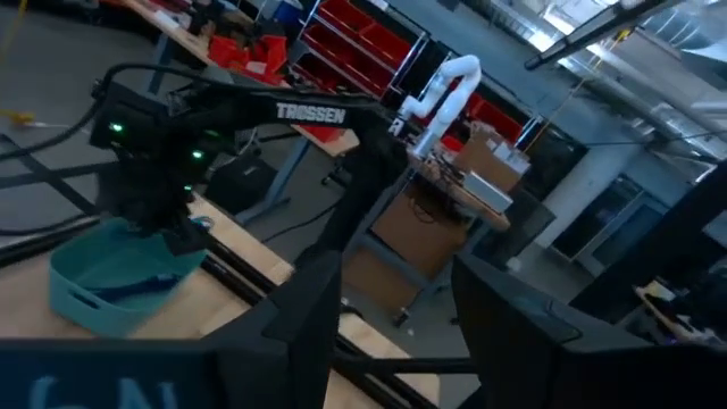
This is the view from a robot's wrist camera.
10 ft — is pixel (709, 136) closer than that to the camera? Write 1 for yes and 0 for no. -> 0
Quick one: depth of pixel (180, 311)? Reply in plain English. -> The camera is 2 ft from pixel (180, 311).
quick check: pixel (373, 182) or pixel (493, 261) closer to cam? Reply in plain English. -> The nearer one is pixel (373, 182).
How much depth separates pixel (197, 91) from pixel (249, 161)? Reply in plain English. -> Pixel (249, 161) is farther by 8 ft.
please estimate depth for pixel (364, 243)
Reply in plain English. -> About 8 ft.
